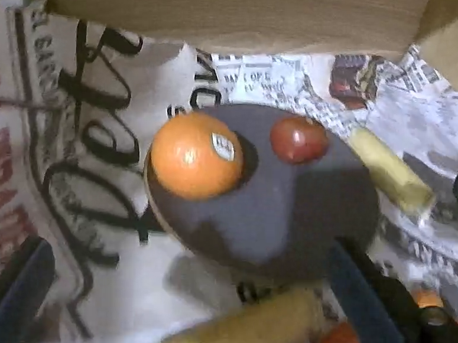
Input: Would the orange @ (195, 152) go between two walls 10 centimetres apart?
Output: yes
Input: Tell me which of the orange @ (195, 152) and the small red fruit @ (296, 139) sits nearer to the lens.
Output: orange
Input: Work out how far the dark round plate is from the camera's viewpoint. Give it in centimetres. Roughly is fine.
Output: 26
